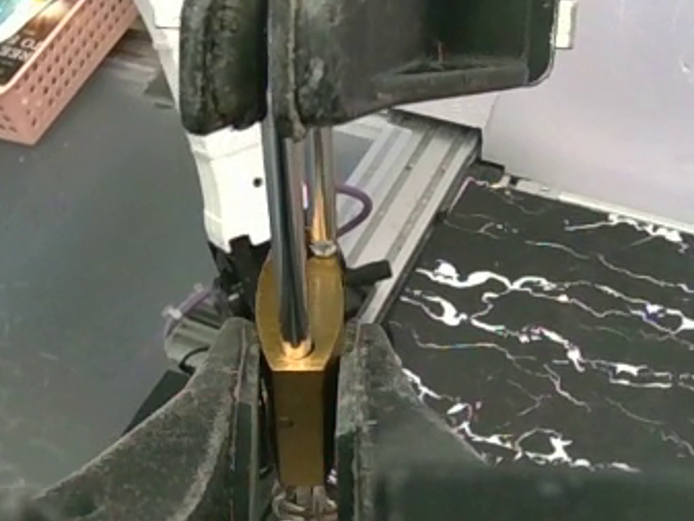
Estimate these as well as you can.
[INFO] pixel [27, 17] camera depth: 94.2 cm
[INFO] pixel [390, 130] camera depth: 87.1 cm
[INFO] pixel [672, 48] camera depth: 69.9 cm
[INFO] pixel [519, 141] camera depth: 83.2 cm
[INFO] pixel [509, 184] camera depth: 82.2 cm
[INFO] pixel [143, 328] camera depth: 71.7 cm
